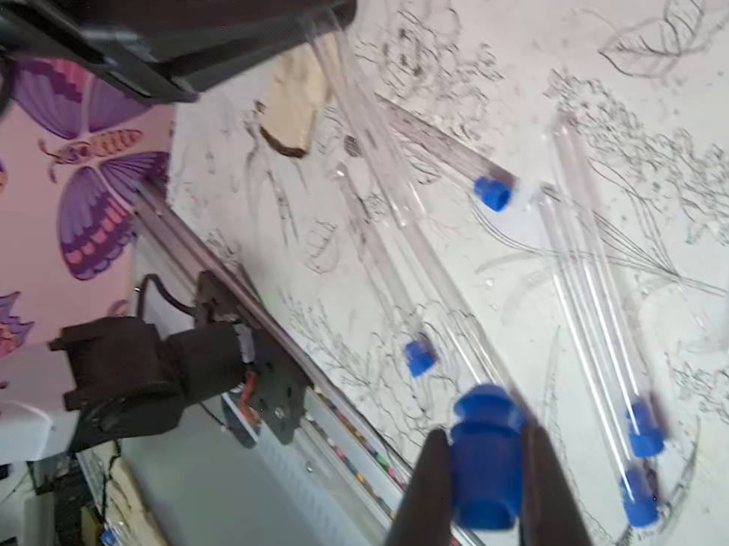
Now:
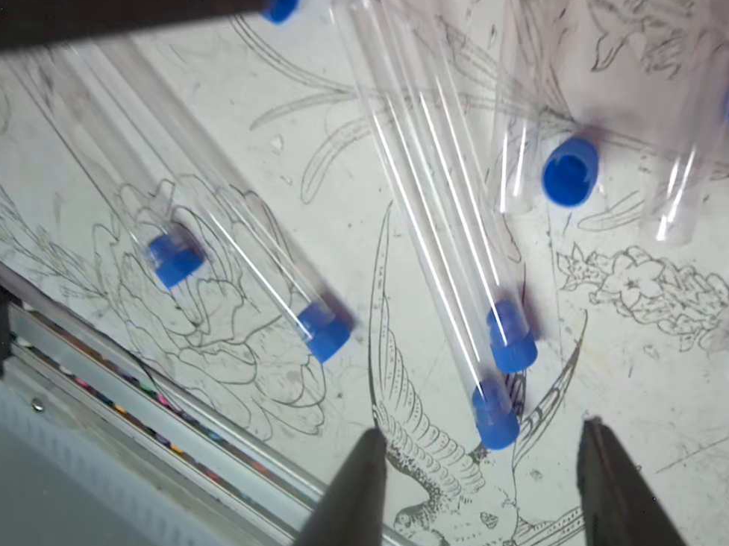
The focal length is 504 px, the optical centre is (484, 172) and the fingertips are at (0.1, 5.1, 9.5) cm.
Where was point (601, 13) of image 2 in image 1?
[689, 208]
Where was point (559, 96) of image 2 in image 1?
[668, 259]
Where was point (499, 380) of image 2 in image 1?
[641, 475]
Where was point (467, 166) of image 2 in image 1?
[611, 303]
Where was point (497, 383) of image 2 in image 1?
[639, 478]
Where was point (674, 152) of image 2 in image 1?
out of view
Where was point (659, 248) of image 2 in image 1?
out of view
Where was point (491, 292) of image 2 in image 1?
[628, 397]
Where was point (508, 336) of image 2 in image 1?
[640, 429]
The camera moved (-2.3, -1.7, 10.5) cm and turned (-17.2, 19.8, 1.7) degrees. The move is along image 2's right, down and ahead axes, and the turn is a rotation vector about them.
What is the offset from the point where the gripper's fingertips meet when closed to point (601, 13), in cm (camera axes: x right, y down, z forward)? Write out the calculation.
Match in image 1: (689, 208)
Lens distortion: small
Without the rotation = (689, 208) rotated by (17.2, -19.8, -1.7) degrees = (505, 53)
Parallax in x = 505 - 601 = -96 px
Pixels from centre = 505 - 484 = 21 px
Depth = (focal length * move right - pixels from centre * move ahead) / parallax = (504 * (-2.3) - 21 * 10.5) / (-96) = (-1159.2 - 220.5) / (-96) = -1379.7 / (-96) = 14.4 cm
Right of the camera: about 3.3 cm
Down from the camera: about -4.2 cm
From the fingertips = (right, down, depth) - fingertips = (3.3, -4.2, 14.4) - (0.1, 5.1, 9.5) = (3.2, -9.3, 4.9) cm
Between the fingers? no
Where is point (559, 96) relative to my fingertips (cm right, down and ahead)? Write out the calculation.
Match in image 1: (668, 259)
Lens distortion: small
Without the rotation = (668, 259) rotated by (17.2, -19.8, -1.7) degrees = (485, 102)
Parallax in x = 485 - 559 = -74 px
Pixels from centre = 485 - 484 = 1 px
Depth = (focal length * move right - pixels from centre * move ahead) / parallax = (504 * (-2.3) - 1 * 10.5) / (-74) = (-1159.2 - 10.5) / (-74) = -1169.7 / (-74) = 15.8 cm
Right of the camera: about 2.4 cm
Down from the camera: about -2.2 cm
From the fingertips = (right, down, depth) - fingertips = (2.4, -2.2, 15.8) - (0.1, 5.1, 9.5) = (2.3, -7.3, 6.3) cm
Between the fingers? no
